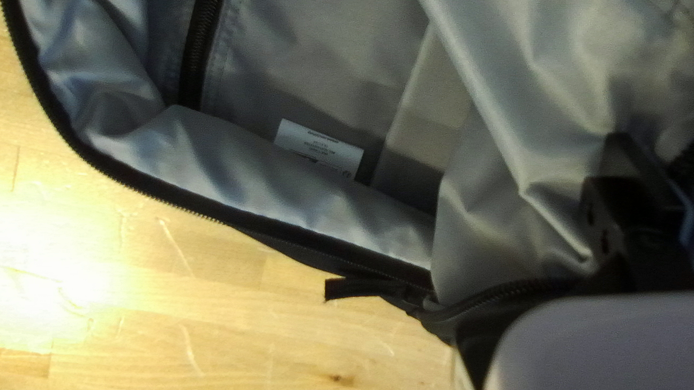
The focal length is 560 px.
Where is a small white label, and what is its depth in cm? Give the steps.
Location: (318, 149)
Opposite edges: (277, 132), (359, 164)
Size in the image = √((359 - 277)² + (164 - 132)²) = 88 px
True size ≈ 4.5 cm
Distance = focal length · true size / size in the image = 560 · 4.5 / 88 = 28.6 cm
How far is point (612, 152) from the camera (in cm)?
14.8
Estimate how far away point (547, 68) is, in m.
0.160
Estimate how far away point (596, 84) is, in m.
0.153
